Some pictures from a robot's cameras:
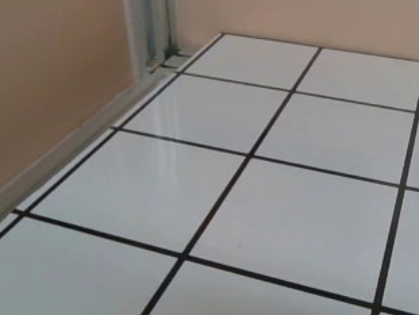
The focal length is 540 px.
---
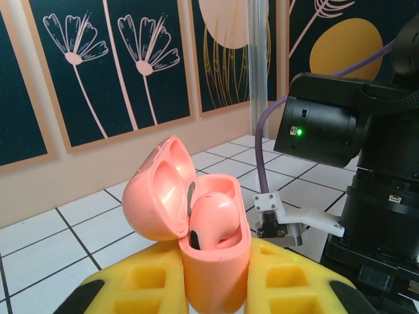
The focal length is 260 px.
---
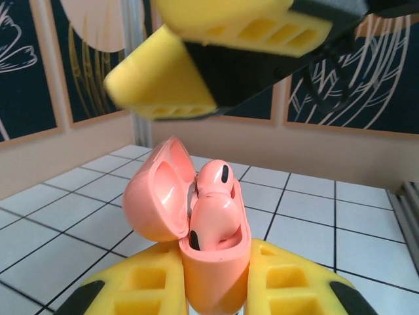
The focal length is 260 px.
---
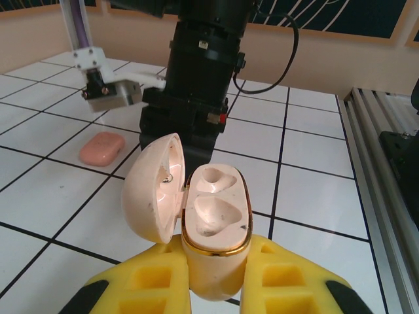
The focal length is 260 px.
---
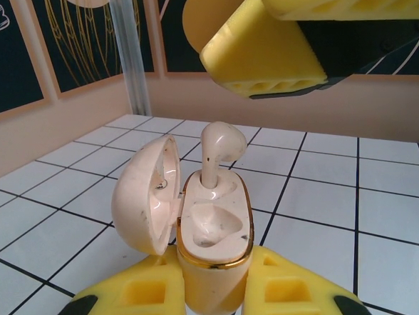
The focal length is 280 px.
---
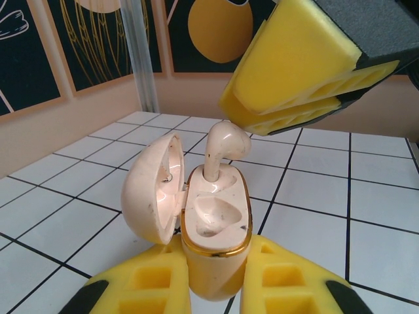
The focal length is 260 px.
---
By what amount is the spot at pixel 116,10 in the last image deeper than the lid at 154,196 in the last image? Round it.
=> 62 cm
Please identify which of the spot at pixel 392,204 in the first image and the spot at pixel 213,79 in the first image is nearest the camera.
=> The spot at pixel 392,204 in the first image
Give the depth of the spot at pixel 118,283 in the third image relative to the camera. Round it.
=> 6 cm
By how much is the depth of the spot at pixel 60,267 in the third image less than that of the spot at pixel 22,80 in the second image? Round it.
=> 10 cm
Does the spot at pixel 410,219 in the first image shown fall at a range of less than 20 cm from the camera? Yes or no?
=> No
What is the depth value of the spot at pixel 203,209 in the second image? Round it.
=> 8 cm
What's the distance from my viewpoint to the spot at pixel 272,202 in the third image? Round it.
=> 50 cm
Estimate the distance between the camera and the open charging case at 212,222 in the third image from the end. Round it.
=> 9 cm
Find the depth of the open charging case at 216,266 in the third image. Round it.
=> 7 cm
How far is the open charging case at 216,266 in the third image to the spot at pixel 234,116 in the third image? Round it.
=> 67 cm
